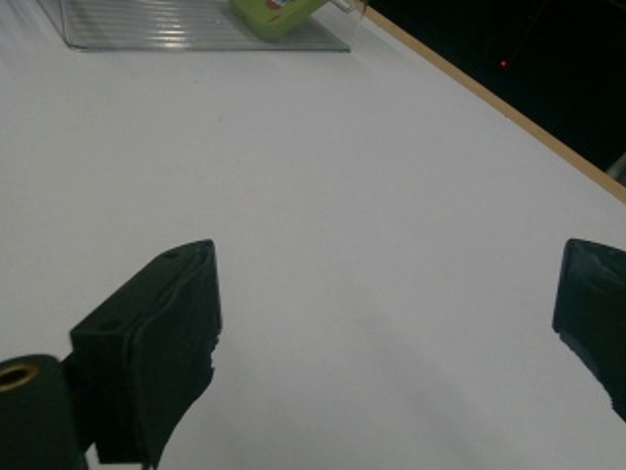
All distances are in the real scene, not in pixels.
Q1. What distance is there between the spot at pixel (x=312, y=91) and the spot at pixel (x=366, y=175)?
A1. 10.5 cm.

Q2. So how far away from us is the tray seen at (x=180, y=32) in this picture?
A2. 34.5 cm.

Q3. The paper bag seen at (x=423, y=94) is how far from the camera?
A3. No paper bag visible.

